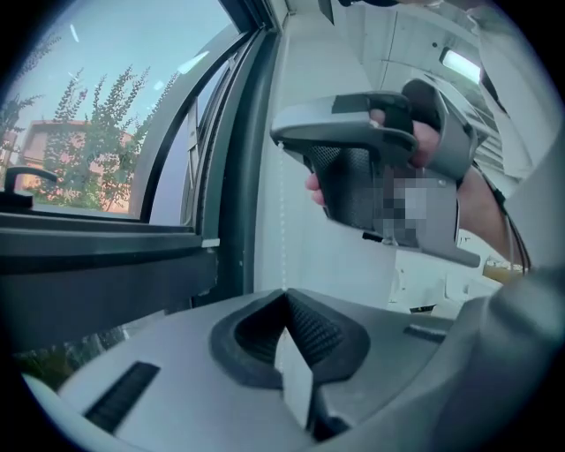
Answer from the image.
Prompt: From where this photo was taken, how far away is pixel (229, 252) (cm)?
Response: 20.1 cm

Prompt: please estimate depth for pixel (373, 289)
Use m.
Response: 0.173 m

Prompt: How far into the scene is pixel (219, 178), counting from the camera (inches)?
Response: 7.2 in

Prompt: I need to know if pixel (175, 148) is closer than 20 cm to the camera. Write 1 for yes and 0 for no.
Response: 0

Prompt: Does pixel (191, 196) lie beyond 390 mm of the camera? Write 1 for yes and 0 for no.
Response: 0

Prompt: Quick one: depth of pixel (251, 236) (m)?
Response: 0.213 m

